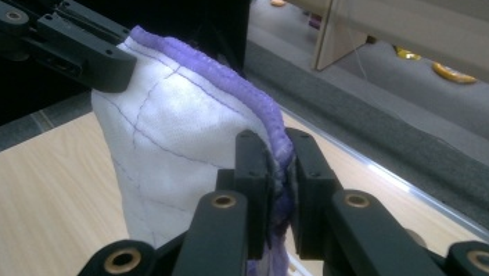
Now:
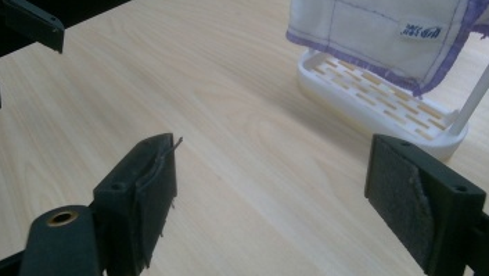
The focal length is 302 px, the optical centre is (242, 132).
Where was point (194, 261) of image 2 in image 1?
out of view
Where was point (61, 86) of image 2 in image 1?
[10, 220]
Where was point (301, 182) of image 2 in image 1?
out of view
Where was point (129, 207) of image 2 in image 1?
on the gripper
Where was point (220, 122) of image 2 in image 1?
out of view
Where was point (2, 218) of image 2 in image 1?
out of view
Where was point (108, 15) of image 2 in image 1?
[64, 131]
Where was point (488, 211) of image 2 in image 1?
out of view
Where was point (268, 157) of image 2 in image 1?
out of view
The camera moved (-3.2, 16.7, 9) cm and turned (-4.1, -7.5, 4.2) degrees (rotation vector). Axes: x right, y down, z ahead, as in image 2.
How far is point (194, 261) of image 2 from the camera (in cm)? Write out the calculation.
Match in image 1: out of view, so can't triangulate
Depth by eye ≈ 21.3 cm
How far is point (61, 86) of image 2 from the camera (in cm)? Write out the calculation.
Match in image 1: (10, 220)
Lens distortion: small
Without the rotation = (10, 220) rotated by (4.1, 7.5, -4.2) degrees = (76, 204)
Shift in y = 204 − 86 = 118 px
Pixels from centre = 204 − 132 = 72 px
Depth = (focal length × move down − pixels from centre × move ahead) ÷ shift = (302 × 16.7 − 72 × 9) ÷ 118 = (5043.4 − 648) ÷ 118 = 4395.4 ÷ 118 = 37.2 cm
